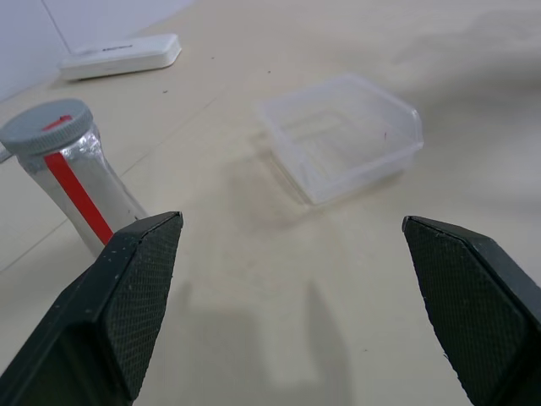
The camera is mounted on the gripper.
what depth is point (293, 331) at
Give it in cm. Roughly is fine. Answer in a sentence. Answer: It's roughly 20 centimeters from the lens.
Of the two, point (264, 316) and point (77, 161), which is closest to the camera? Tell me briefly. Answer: point (77, 161)
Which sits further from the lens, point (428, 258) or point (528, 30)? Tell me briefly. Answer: Point (528, 30), by depth.
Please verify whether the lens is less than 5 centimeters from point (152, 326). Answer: No
